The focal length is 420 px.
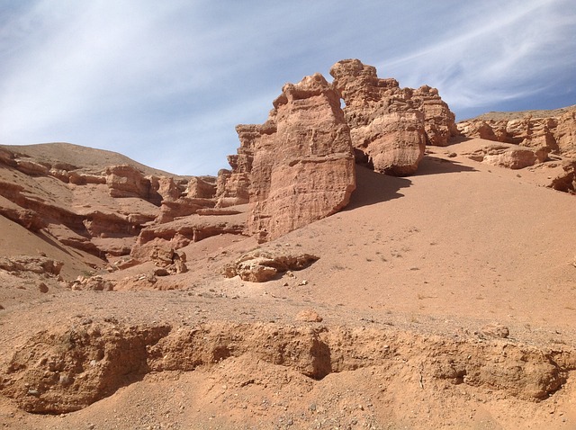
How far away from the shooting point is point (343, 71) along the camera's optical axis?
36.0 m

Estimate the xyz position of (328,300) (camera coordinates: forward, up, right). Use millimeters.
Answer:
(11703, -2373, 1130)

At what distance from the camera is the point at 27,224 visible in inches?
1177

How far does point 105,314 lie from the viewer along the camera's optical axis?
6.91 meters

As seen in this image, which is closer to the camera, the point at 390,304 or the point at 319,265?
the point at 390,304

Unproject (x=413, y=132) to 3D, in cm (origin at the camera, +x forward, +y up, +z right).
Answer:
(2341, 455, 693)

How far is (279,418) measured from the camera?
564 centimetres

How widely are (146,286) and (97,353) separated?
29.5ft

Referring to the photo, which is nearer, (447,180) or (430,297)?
(430,297)

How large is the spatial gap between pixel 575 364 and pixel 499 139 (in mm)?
33157

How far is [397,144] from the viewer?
76.8 ft

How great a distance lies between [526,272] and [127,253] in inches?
1284

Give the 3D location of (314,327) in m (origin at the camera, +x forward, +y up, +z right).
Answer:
(6.70, -1.79, 0.42)

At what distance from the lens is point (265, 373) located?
6.19 m

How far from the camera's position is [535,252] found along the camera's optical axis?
510 inches

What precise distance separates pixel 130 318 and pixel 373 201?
45.5 ft

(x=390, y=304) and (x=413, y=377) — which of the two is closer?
(x=413, y=377)

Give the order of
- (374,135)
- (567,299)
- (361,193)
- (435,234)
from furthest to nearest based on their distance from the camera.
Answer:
(374,135), (361,193), (435,234), (567,299)

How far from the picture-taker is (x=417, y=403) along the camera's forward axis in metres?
5.75

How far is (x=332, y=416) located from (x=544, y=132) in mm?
36997

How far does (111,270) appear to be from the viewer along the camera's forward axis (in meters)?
28.9

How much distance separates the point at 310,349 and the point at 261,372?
2.59 feet

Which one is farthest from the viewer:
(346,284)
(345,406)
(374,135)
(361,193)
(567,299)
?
(374,135)
